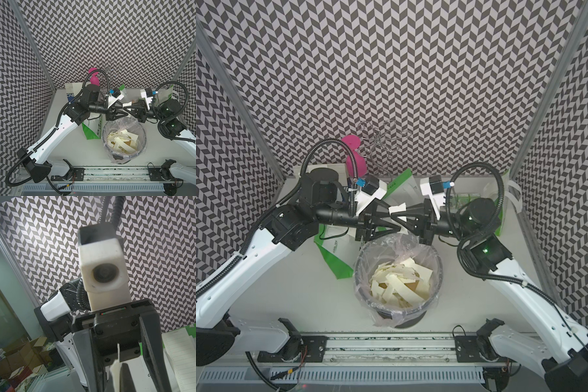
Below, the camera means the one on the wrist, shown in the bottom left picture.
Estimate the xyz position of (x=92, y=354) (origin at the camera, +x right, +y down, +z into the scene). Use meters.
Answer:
(-0.004, 0.053, 0.112)

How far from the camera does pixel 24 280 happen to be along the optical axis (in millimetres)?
701

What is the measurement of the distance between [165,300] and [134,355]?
66.8cm

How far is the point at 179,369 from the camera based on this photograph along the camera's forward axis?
0.870ft

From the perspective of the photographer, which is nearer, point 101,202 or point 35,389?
point 101,202

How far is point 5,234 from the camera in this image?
0.668 metres

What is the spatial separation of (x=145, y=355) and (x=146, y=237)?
2.132 feet

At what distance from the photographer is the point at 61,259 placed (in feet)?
2.202

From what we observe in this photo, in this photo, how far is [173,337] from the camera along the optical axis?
0.303m

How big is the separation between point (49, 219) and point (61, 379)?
2.727ft

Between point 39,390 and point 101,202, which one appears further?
point 39,390

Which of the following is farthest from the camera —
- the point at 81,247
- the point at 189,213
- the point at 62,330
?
the point at 189,213

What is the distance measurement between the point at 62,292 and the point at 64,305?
0.114ft

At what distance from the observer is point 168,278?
0.677 meters

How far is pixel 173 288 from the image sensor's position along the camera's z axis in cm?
69.0

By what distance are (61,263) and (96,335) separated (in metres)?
0.603

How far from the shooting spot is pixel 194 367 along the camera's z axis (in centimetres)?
25.3

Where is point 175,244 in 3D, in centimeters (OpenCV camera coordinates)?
(42.1, -24.9, 63.2)

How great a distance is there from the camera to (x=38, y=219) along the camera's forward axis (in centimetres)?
63.7

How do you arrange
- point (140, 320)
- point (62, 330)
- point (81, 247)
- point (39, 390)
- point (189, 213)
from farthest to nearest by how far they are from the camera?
1. point (39, 390)
2. point (189, 213)
3. point (62, 330)
4. point (140, 320)
5. point (81, 247)

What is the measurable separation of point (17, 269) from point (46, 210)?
0.309 m

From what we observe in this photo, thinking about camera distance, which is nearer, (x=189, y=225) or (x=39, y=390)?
(x=189, y=225)

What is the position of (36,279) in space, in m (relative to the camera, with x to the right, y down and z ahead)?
(-0.330, -0.072, 0.711)
